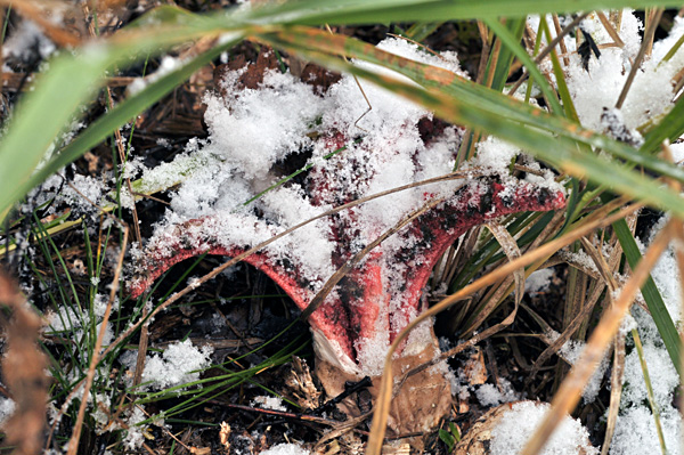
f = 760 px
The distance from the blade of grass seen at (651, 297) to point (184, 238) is 12 centimetres.
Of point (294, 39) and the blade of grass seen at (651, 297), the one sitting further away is the blade of grass seen at (651, 297).
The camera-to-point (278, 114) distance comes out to 22 centimetres.
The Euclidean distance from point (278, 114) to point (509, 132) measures 10 centimetres.
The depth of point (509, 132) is 13 centimetres.
